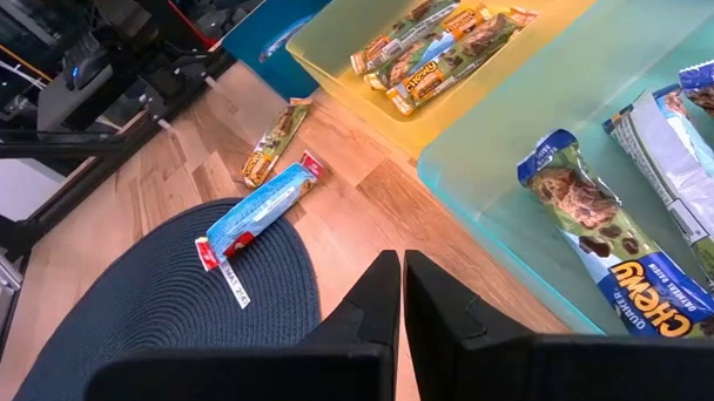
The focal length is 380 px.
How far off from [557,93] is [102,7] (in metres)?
0.617

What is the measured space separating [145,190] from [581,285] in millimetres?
555

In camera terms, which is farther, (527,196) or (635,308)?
(527,196)

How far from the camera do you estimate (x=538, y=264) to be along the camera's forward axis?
207 mm

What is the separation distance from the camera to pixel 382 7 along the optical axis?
0.431m

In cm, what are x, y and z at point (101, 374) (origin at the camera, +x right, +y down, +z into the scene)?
(-2.3, 1.6, 3.4)

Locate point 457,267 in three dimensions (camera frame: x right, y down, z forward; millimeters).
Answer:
(62, 41, 232)

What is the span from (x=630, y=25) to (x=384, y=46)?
22.1 cm

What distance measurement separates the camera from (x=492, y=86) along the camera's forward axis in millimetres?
234

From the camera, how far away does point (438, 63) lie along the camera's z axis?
0.326 m

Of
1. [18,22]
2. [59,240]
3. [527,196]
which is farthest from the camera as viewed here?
[18,22]

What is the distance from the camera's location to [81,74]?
0.918m

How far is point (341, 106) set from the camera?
410 millimetres

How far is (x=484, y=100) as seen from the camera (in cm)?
21.0

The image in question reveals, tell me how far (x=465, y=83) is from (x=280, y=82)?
273 mm

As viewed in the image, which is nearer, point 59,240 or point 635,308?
point 635,308

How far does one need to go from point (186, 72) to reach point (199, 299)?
1.635 ft

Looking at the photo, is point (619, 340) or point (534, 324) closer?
point (619, 340)

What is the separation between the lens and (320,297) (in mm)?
274

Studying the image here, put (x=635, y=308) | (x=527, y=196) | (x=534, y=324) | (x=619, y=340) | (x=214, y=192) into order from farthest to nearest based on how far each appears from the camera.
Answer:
(x=214, y=192) → (x=527, y=196) → (x=534, y=324) → (x=635, y=308) → (x=619, y=340)

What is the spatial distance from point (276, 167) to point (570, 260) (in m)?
0.293

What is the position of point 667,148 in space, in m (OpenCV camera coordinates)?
(0.150, -0.025, 0.179)

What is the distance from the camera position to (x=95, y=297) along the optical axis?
1.432 ft
